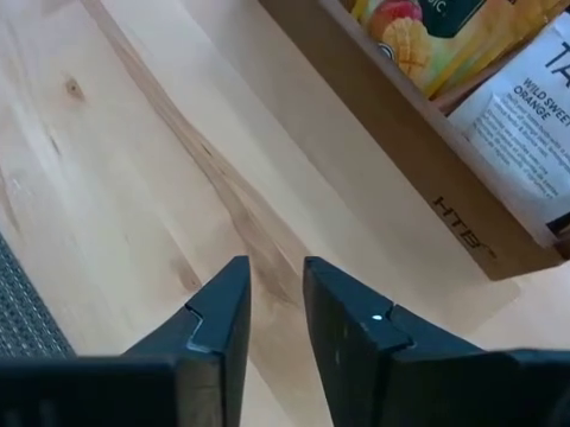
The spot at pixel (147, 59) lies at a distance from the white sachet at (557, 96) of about twenty-two centimetres.
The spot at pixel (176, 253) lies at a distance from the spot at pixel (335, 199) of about nine centimetres.
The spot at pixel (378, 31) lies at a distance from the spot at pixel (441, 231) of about eleven centimetres.
